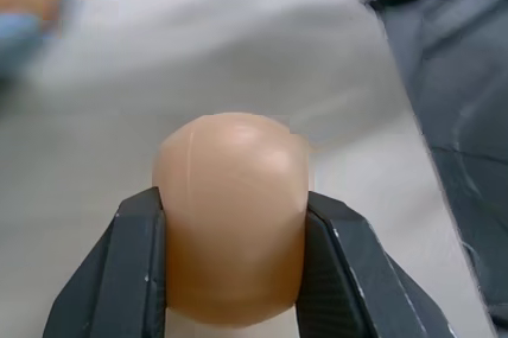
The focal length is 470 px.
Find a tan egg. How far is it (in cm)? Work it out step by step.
Position in the image: (230, 177)
Edge pixels: (230, 114), (230, 325)
Size in pixels = 325 - 114 = 211 px
Physical size ~ 4.1 cm
Distance = focal length * physical size / size in pixels = 470 * 4.1 / 211 = 9.1 cm
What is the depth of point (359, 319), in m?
0.06
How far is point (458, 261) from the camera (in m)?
0.14
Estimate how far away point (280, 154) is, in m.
0.09
